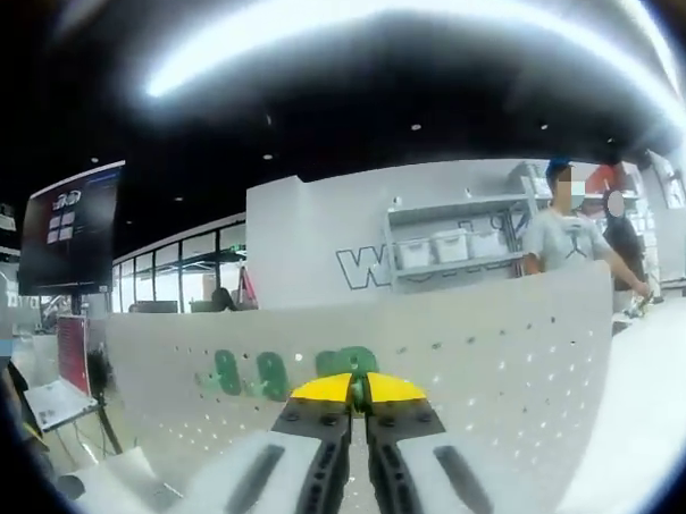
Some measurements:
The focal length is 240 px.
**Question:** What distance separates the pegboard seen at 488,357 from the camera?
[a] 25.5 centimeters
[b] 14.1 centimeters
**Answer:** b

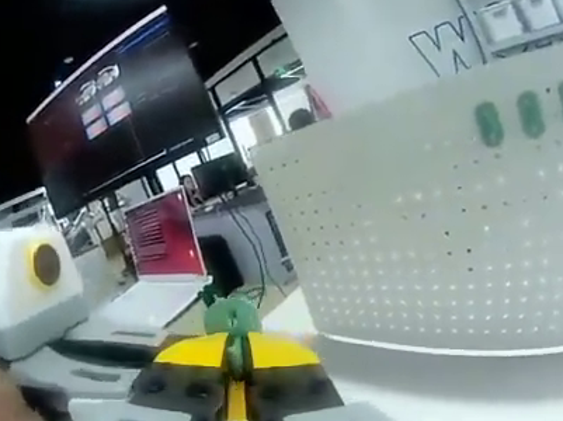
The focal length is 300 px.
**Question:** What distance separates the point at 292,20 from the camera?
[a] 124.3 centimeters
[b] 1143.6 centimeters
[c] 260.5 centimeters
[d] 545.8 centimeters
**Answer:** c

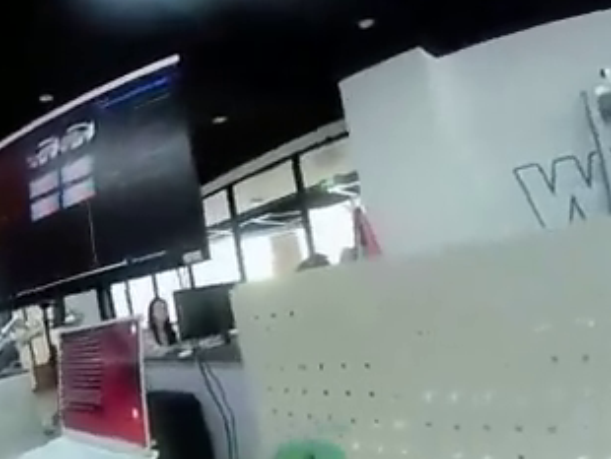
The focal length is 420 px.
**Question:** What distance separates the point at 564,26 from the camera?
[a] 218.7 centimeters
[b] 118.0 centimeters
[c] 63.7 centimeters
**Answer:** a

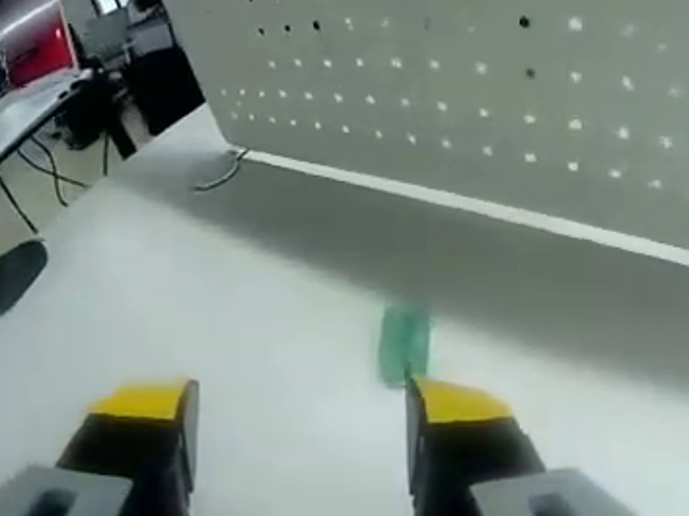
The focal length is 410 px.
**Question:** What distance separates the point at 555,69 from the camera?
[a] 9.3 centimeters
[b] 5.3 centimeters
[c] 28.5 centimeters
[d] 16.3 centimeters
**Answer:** d

